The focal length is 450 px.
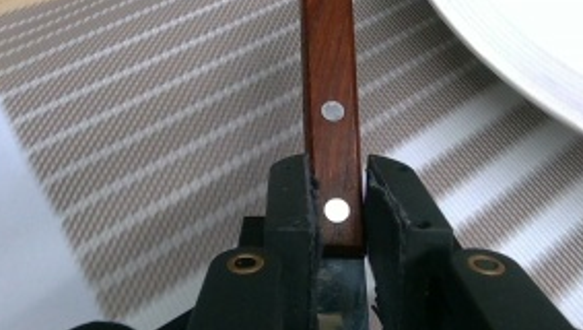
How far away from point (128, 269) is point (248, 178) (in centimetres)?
4.5

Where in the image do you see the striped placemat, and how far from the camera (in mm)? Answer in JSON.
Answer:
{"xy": [161, 91], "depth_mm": 158}

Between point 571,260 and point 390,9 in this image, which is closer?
point 571,260

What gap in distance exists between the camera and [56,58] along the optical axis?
6.45 inches

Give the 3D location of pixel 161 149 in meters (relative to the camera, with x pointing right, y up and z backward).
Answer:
(-0.043, 0.005, -0.149)

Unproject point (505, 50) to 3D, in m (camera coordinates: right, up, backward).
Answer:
(0.065, 0.034, -0.133)

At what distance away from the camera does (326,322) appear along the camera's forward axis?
84 millimetres

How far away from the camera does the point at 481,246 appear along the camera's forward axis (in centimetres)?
14.1

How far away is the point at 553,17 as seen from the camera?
0.589ft

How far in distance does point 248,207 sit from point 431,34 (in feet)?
0.34

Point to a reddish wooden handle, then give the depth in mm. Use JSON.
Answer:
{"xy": [330, 91], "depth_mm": 100}

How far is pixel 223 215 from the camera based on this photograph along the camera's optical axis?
140 mm

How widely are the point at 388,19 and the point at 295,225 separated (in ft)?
0.43

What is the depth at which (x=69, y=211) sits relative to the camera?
138 millimetres

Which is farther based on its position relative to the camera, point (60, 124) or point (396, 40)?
point (396, 40)

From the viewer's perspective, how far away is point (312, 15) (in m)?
0.11

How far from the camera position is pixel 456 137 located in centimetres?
15.8

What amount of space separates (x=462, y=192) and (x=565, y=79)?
46 mm

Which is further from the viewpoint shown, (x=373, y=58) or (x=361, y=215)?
(x=373, y=58)
